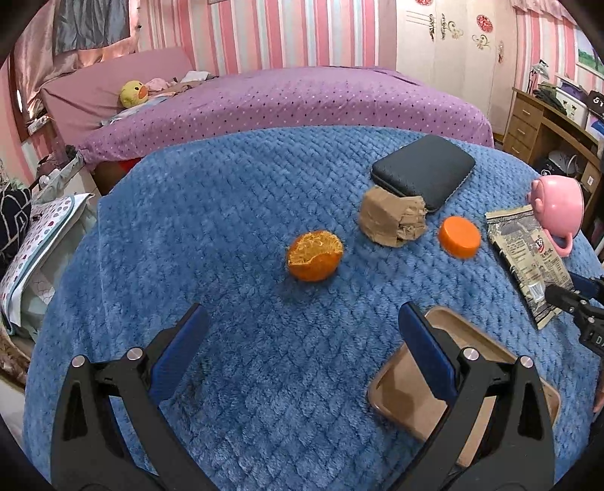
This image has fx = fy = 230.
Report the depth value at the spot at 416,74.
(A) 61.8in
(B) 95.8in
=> A
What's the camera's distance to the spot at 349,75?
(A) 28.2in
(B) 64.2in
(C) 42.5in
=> C
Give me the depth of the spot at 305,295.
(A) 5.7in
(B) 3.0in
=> A
